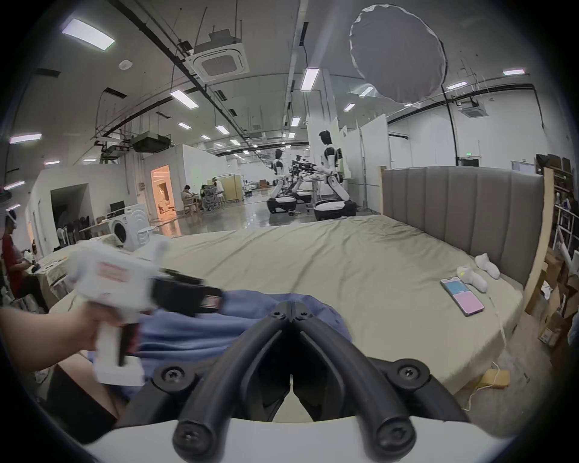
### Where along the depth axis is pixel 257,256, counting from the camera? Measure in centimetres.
approximately 72.9 cm

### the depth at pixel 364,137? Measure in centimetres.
approximately 295.6 cm

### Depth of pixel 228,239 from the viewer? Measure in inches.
approximately 40.0 in

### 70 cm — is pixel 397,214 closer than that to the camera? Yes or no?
no

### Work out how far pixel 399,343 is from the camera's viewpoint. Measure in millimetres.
approximately 247 mm

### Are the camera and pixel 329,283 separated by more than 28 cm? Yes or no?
yes

